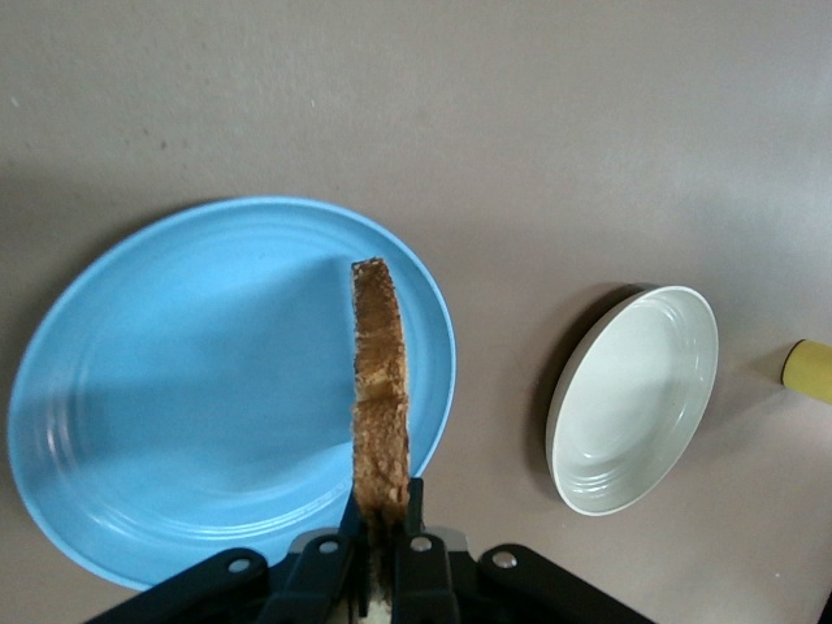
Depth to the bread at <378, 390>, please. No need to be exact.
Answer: 14 cm
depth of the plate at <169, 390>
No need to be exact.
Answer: 23 cm
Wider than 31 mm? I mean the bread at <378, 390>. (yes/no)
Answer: no
